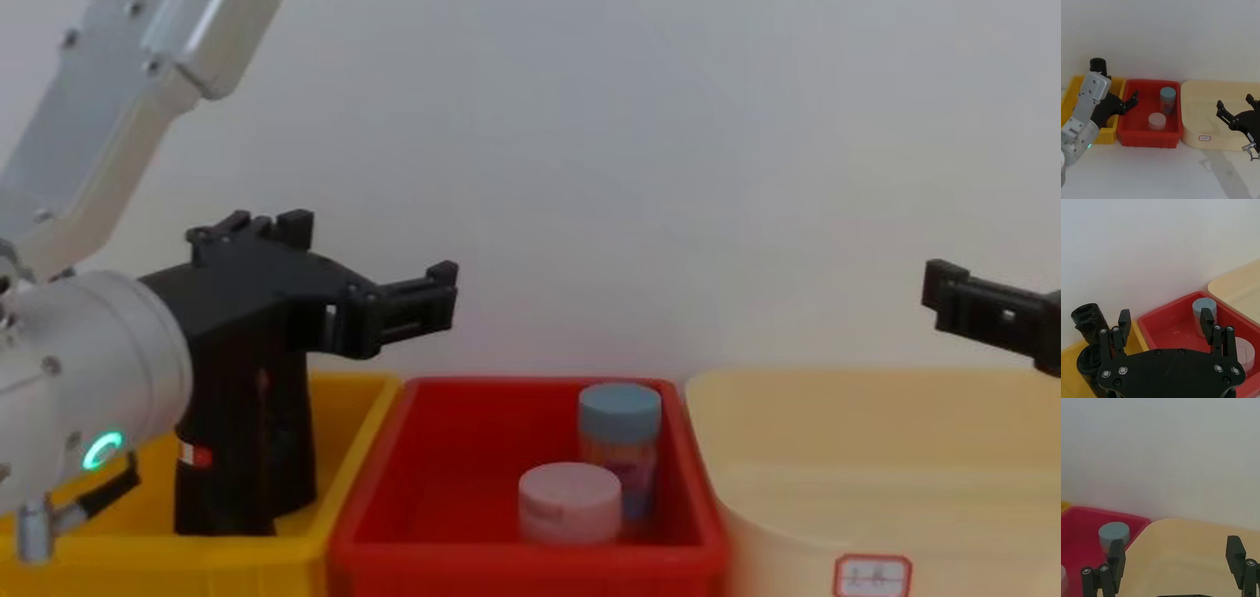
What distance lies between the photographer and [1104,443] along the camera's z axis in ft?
1.457

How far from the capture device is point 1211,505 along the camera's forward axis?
42.0cm

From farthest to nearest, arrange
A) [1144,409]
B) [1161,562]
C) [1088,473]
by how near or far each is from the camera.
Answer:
[1088,473] → [1161,562] → [1144,409]

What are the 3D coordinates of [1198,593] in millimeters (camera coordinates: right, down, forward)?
(61, 153, 380)

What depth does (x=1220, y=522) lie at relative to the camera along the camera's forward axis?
1.391 feet

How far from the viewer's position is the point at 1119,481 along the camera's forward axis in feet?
1.536

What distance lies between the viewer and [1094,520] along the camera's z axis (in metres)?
0.483

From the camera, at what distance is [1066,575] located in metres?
0.309

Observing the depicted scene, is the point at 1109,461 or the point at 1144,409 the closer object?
the point at 1144,409

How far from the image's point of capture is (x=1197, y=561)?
1.436 feet

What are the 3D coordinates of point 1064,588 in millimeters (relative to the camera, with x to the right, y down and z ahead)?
(-120, 114, 303)

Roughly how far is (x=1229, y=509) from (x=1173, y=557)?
0.441 ft

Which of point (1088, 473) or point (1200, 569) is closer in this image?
point (1200, 569)

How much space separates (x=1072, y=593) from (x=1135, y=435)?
0.906ft

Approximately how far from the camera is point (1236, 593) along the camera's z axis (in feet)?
1.224

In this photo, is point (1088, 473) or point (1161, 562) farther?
point (1088, 473)

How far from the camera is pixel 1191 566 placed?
0.431 meters

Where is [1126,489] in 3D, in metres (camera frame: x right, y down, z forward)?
(-0.066, -0.015, 0.471)

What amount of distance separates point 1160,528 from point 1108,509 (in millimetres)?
130

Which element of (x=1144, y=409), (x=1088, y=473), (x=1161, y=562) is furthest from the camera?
(x=1088, y=473)

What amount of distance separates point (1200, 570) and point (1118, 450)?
26.0cm

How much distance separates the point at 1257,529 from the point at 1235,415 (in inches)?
7.49

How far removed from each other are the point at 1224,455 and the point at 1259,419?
0.235 feet
